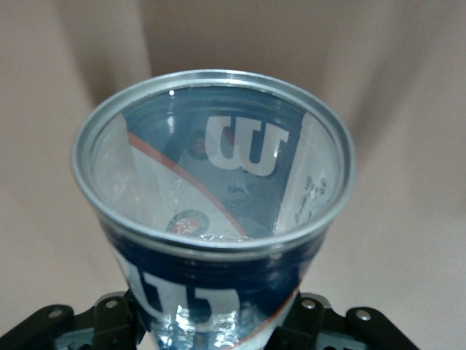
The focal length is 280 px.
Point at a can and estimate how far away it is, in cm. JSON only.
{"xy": [214, 174], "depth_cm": 14.7}
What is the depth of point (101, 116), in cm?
11.0
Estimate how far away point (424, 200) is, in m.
0.165
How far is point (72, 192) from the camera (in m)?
0.165
